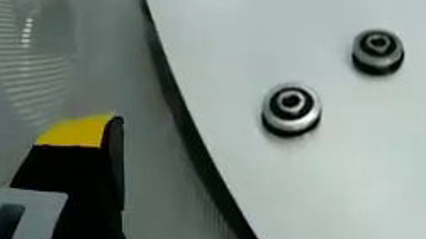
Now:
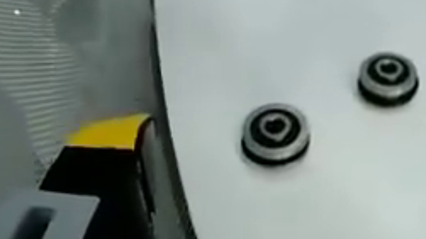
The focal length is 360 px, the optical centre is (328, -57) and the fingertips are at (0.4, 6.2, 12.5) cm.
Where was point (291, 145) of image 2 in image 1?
[306, 117]
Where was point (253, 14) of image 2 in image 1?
[246, 3]
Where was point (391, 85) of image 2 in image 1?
[380, 56]
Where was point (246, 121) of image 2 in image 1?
[266, 98]
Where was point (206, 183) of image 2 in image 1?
[236, 157]
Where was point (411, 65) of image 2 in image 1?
[397, 38]
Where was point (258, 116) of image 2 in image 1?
[276, 93]
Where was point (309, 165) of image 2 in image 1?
[323, 134]
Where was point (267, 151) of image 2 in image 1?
[286, 124]
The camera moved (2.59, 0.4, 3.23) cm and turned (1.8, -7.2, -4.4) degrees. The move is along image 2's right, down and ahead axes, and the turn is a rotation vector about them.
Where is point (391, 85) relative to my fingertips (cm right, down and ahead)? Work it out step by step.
Same point in image 1: (380, 56)
Lens distortion: too large to triangulate
Estimated depth: about 23.1 cm
Right of the camera: about 4.3 cm
Down from the camera: about 9.7 cm
Offset = (right, down, depth) - fingertips = (4.3, 9.7, 23.1) - (0.4, 6.2, 12.5) = (3.9, 3.5, 10.6) cm
Between the fingers? no
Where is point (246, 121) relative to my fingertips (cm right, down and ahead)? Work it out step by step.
Same point in image 1: (266, 98)
Lens distortion: large, but it has little effect on this depth
Corrected for the turn = (266, 98) rotated by (-1.8, 7.2, 4.4) degrees = (299, 106)
Disparity in x = 299 - 246 = 53 px
Pixels from centre = 299 - 328 = -29 px
Depth = (focal length * move right - pixels from centre * move ahead) / disparity = (360 * 2.59 - (-29) * 3.23) / 53 = (932.4 - (-93.67)) / 53 = 1026.07 / 53 = 19.4 cm
Right of the camera: about -4.9 cm
Down from the camera: about 10.7 cm
Offset = (right, down, depth) - fingertips = (-4.9, 10.7, 19.4) - (0.4, 6.2, 12.5) = (-5.3, 4.5, 6.9) cm
Between the fingers? no
